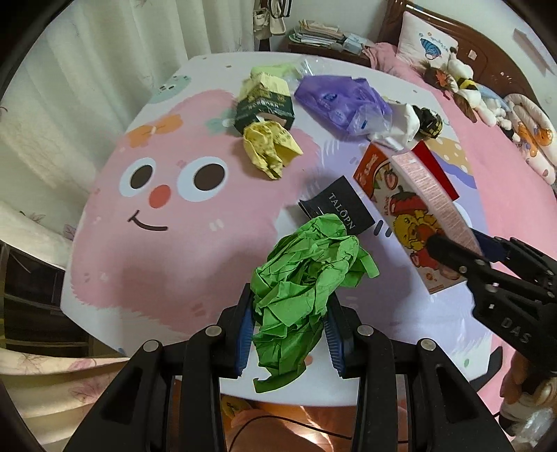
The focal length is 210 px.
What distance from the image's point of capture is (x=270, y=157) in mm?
240

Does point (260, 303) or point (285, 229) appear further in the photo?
point (285, 229)

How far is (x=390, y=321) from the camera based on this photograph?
0.632 ft

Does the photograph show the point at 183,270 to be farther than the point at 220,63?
No

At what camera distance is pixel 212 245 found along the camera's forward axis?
0.222 m

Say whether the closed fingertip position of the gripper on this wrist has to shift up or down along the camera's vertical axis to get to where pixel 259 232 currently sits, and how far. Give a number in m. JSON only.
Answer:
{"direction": "up", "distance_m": 0.035}

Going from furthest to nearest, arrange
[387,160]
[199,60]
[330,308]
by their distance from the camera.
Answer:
[199,60], [387,160], [330,308]

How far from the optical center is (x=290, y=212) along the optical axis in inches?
9.37

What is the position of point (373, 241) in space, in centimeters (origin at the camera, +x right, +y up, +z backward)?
(10.2, -1.0, -22.7)

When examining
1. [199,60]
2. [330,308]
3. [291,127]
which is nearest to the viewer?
[330,308]

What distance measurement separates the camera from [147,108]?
0.325m

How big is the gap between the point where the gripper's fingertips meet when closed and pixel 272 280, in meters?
0.029

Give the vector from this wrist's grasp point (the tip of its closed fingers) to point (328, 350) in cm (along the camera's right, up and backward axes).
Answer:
(4.5, -8.2, -5.3)

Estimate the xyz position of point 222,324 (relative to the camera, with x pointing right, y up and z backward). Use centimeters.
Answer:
(-2.6, -4.0, -8.3)

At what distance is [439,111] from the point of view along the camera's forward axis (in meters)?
0.361

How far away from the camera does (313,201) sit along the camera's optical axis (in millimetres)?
231

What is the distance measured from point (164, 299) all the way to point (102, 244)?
0.444 feet

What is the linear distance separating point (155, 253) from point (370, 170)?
0.245 meters

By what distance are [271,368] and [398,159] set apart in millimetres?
171

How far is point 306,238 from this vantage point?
113 mm

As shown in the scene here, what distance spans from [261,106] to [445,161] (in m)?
0.328

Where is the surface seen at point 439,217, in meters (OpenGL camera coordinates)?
(0.112, 0.011, -0.123)

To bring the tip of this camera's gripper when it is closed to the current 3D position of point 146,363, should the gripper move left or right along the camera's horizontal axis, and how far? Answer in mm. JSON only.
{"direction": "left", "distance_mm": 48}

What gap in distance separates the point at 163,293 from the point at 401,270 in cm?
26.8

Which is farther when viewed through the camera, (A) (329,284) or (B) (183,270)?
(B) (183,270)

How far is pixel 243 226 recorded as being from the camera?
230 millimetres

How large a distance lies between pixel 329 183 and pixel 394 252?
0.115 metres
